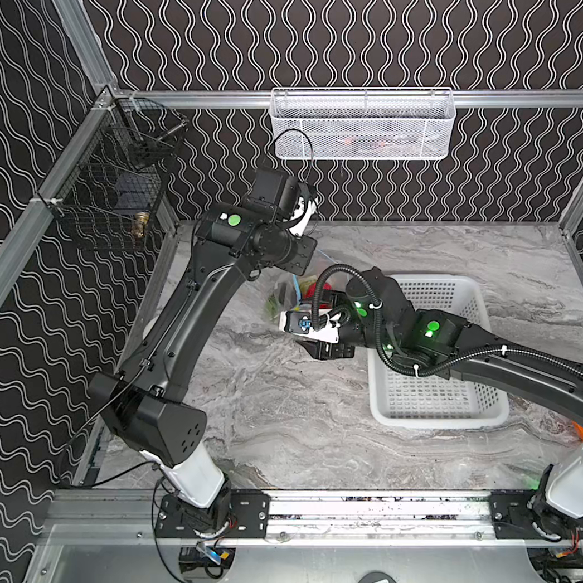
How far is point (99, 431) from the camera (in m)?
0.91
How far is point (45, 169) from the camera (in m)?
0.75
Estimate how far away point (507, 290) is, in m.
1.08
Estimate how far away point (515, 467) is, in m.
0.82
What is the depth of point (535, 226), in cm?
123.3
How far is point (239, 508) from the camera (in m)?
0.76
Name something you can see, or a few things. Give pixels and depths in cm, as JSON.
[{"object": "aluminium base rail", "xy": [296, 520], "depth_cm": 76.2}]
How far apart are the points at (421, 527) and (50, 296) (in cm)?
79.5
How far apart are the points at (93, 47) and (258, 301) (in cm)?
64.8
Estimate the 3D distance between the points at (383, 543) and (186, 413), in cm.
49.5
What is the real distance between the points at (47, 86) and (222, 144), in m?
0.39
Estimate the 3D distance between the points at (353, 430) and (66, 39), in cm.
97.2
